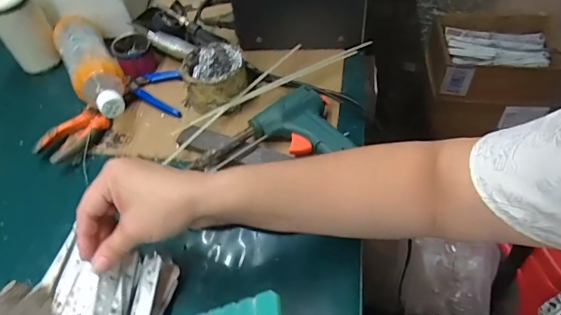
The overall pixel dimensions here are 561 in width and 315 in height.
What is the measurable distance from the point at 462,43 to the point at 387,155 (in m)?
1.026

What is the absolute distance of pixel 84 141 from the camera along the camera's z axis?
543 millimetres

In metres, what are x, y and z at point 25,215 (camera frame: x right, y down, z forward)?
(-0.301, 0.068, 0.504)

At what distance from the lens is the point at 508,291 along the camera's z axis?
2.849 ft

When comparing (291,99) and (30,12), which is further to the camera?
(30,12)

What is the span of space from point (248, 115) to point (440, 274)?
1.520ft

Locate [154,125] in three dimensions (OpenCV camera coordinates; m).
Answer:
(-0.166, -0.042, 0.561)

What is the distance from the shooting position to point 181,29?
1.992ft

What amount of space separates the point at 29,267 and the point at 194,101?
27.0 cm

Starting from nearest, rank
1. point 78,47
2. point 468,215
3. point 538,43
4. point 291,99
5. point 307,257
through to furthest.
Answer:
point 468,215
point 307,257
point 291,99
point 78,47
point 538,43

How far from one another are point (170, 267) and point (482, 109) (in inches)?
42.80

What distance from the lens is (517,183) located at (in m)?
0.293

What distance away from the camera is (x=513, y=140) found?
0.305 metres

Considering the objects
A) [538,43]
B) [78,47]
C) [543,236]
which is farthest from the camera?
[538,43]

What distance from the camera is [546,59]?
3.834 ft

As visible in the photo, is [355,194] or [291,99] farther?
[291,99]

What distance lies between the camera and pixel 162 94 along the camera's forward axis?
601 millimetres

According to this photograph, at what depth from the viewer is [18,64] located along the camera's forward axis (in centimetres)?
64.9

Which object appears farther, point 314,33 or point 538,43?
point 538,43

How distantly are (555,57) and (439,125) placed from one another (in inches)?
14.02

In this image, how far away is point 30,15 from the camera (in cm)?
60.4

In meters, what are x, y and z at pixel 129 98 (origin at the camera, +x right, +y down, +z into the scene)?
(-0.211, -0.083, 0.593)

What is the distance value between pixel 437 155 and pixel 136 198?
260 millimetres
